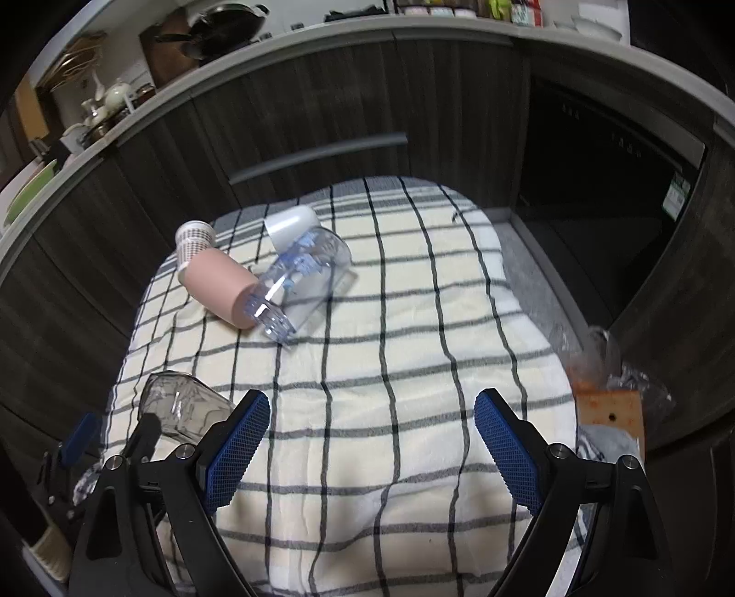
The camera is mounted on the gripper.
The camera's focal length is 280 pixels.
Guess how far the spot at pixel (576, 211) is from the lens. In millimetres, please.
589 mm
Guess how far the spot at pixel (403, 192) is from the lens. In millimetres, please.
434 mm
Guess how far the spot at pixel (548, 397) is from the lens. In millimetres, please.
219 mm
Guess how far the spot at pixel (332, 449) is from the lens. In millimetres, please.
227 mm
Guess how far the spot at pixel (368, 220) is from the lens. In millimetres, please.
402 mm
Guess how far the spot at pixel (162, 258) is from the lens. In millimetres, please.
886 mm
